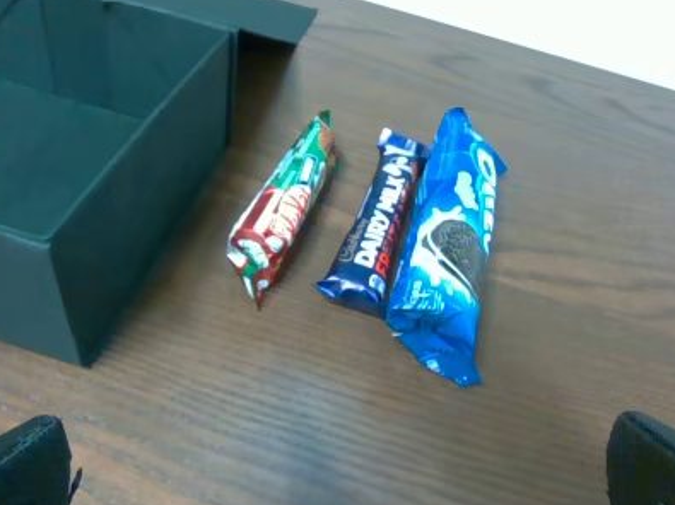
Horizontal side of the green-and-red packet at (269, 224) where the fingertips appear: right
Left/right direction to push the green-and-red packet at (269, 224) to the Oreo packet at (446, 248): right.
